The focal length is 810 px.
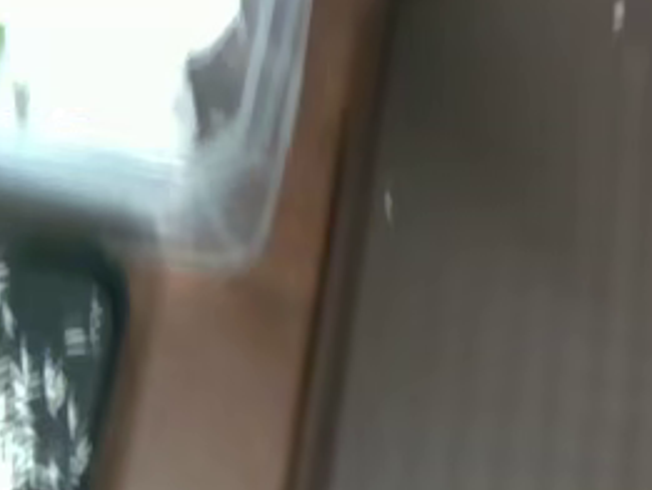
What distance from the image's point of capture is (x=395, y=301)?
32.1cm

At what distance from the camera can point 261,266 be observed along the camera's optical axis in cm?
31.9

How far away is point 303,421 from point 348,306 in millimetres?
47

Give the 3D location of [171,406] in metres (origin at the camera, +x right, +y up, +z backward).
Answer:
(-0.055, -0.059, -0.304)

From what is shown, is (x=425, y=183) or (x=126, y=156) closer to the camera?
(x=126, y=156)

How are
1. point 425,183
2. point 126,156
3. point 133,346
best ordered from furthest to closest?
point 425,183 > point 133,346 > point 126,156

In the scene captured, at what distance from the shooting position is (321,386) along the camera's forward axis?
1.017ft

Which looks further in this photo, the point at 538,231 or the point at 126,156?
the point at 538,231

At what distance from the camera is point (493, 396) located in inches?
12.46

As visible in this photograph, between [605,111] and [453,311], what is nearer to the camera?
[453,311]

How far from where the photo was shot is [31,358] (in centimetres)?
30.0

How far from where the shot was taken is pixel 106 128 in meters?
0.31

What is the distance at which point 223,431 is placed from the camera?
0.30 m

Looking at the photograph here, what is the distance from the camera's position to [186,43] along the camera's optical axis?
1.035ft

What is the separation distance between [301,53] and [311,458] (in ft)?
0.53

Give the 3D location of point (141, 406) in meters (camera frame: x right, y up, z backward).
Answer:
(-0.066, -0.058, -0.303)

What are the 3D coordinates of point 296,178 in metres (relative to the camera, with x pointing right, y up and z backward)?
(-0.011, 0.026, -0.328)

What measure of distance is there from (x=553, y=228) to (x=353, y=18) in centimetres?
12.3

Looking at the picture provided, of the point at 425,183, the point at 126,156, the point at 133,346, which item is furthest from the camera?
the point at 425,183

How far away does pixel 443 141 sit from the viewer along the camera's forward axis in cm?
33.8

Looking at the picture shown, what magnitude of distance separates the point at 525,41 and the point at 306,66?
99mm

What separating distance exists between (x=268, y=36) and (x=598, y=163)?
15.0cm

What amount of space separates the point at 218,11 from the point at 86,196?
8.9 cm
